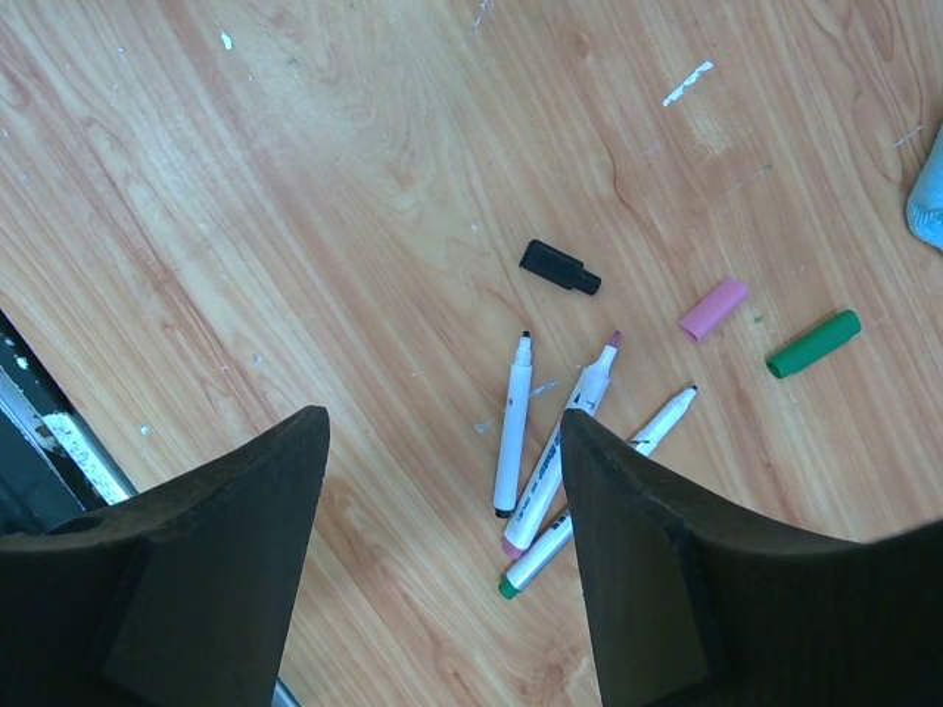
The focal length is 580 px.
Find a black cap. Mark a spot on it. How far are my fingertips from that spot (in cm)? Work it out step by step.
Where the fingertips would meet: at (442, 425), depth ≈ 14.9 cm
Black cap: at (545, 261), depth ≈ 23.7 cm
Ahead = object depth − fingertip depth = 23.7 − 14.9 = 8.8 cm
Right of the fingertips ≈ 3.9 cm
Down from the fingertips ≈ -5.6 cm
Straight-line distance = √(ahead² + right² + down²) = √(8.8² + 3.9² + (-5.6)²) = 11.1 cm
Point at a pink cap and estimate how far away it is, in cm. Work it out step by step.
Location: (725, 298)
Edges: (688, 332), (741, 283)
Size in pixels = √((741 − 688)² + (332 − 283)²) = 72 px
Actual size ≈ 3.1 cm
Depth = focal length × actual size ÷ size in pixels = 580 × 3.1 ÷ 72 = 25.0 cm
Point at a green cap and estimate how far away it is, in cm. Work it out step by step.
Location: (836, 332)
Edges: (772, 372), (858, 318)
Size in pixels = √((858 − 772)² + (372 − 318)²) = 102 px
Actual size ≈ 4.4 cm
Depth = focal length × actual size ÷ size in pixels = 580 × 4.4 ÷ 102 = 25.0 cm
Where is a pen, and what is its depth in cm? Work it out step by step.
Location: (519, 386)
Edges: (502, 518), (525, 332)
Size in pixels = √((525 − 502)² + (518 − 332)²) = 187 px
Actual size ≈ 8.5 cm
Depth = focal length × actual size ÷ size in pixels = 580 × 8.5 ÷ 187 = 26.4 cm
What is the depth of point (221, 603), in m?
0.087
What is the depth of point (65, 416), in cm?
24.5
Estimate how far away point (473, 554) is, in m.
0.270
